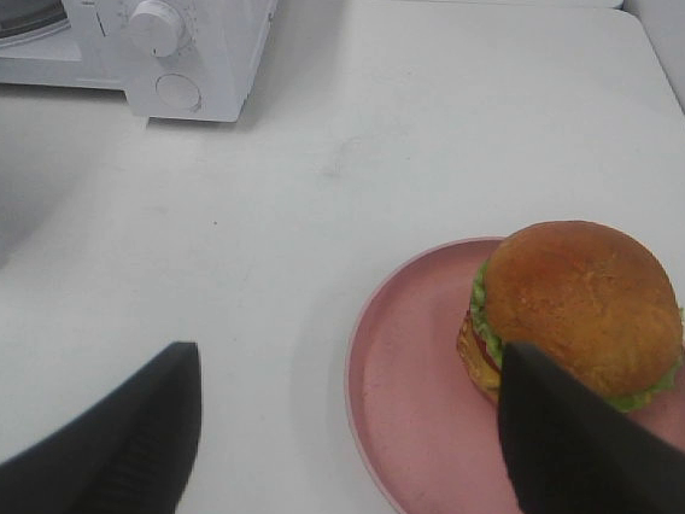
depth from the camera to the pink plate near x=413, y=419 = 353 mm.
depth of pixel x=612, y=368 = 284 mm.
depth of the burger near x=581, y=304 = 287 mm.
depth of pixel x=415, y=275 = 403 mm.
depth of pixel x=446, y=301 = 404 mm.
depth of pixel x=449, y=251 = 410 mm.
